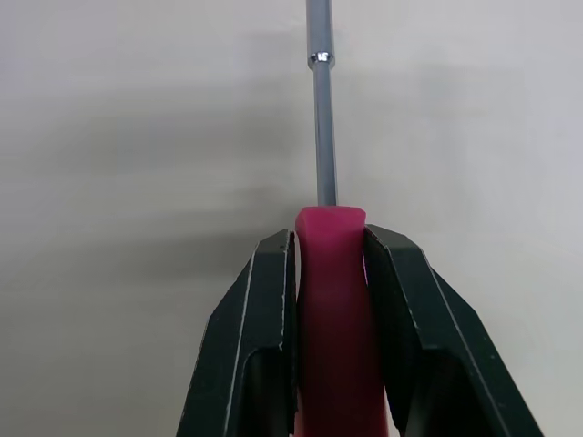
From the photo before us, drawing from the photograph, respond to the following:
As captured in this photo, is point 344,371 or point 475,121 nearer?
point 344,371

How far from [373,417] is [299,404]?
0.015 m

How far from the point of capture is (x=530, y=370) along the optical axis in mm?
101

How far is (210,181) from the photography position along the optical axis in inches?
5.23

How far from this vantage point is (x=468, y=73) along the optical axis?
0.151 metres

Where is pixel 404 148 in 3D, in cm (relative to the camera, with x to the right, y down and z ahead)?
(4.4, -2.6, 13.5)

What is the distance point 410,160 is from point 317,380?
0.299 feet

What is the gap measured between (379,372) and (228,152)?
9.6 cm

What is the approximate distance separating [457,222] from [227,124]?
0.094 meters

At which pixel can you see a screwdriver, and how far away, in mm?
(328,301), 80 mm

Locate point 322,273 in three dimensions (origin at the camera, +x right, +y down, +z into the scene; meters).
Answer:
(0.008, 0.013, 0.084)

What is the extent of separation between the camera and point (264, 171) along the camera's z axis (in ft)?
0.435

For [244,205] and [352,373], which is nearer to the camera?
[352,373]

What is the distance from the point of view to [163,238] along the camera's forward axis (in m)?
0.122

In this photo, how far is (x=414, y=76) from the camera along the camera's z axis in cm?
14.9

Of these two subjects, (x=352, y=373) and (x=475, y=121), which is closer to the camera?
(x=352, y=373)

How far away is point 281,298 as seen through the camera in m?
0.064

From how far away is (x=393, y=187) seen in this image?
12.9 cm
